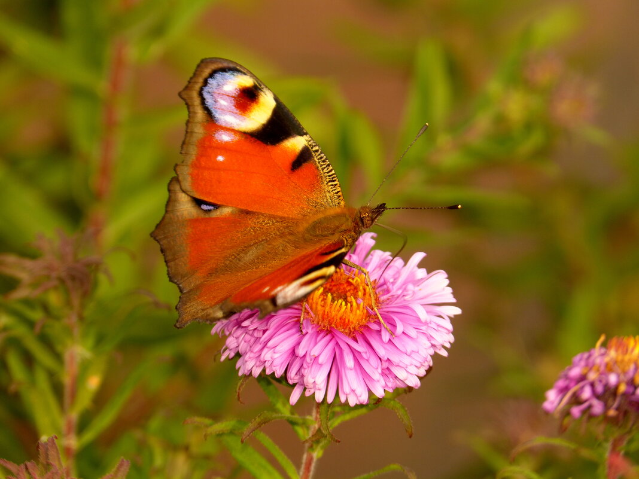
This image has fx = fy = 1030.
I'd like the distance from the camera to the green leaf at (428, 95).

22.9 centimeters

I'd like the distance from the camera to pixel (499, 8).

29.7 centimeters

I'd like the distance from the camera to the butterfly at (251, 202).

17.8 centimeters

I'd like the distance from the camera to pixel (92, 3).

22.0 centimeters

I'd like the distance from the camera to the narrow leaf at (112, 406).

17.6 centimeters

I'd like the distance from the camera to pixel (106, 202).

22.2 centimeters

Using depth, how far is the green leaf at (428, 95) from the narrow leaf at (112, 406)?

10.0 centimeters

